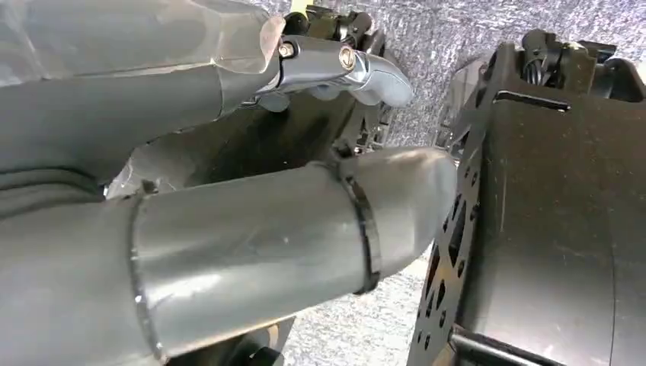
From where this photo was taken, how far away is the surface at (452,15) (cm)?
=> 48
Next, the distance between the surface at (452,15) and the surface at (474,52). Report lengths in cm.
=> 6
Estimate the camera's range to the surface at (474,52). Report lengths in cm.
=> 49
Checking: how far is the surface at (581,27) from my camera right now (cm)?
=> 44
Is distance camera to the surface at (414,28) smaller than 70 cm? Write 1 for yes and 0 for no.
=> 1
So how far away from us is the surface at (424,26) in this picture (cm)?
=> 50
